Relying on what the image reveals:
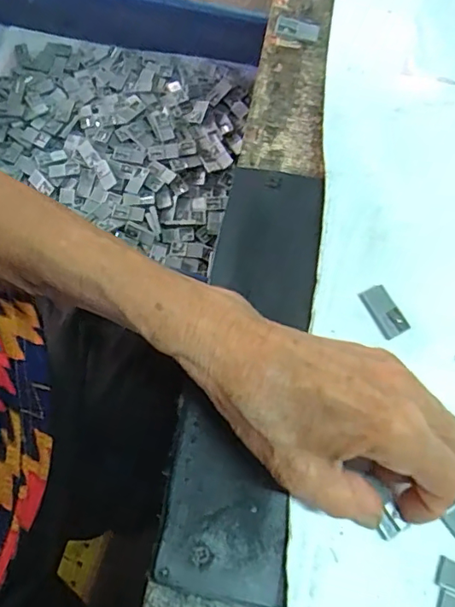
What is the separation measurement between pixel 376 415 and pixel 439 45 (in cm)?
26.1

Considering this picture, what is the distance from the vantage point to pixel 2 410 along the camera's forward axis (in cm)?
28.8

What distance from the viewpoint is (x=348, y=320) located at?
0.900ft

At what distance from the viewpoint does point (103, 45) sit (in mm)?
548

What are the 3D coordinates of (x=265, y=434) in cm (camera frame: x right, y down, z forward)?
(1.4, 5.1, 20.5)

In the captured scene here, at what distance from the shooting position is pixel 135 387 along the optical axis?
1.066 feet

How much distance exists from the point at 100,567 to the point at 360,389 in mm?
310

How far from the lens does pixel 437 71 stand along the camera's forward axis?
333 millimetres

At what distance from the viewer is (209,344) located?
0.690ft

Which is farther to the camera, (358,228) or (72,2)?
(72,2)

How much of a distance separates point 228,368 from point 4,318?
0.193 m

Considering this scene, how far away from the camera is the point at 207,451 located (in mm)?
243

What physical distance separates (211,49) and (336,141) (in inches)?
10.98

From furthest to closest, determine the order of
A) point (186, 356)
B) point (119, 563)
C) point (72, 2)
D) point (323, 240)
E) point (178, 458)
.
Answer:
point (72, 2) > point (119, 563) > point (323, 240) > point (178, 458) > point (186, 356)

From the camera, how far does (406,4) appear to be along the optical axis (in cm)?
35.0

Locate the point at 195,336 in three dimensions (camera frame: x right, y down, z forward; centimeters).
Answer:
(-1.3, 1.3, 21.1)

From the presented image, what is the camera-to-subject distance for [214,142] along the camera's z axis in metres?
0.499

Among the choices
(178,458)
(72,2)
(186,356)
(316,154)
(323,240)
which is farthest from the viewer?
(72,2)

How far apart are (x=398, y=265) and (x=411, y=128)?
0.091m

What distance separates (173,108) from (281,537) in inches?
16.30

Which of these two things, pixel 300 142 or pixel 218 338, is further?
pixel 300 142

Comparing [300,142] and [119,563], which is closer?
[300,142]

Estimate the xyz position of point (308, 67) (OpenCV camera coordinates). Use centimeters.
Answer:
(5.1, -14.9, 33.3)
